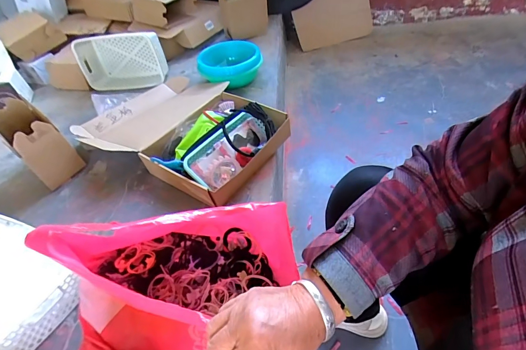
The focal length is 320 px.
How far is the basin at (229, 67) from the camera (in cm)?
123.5
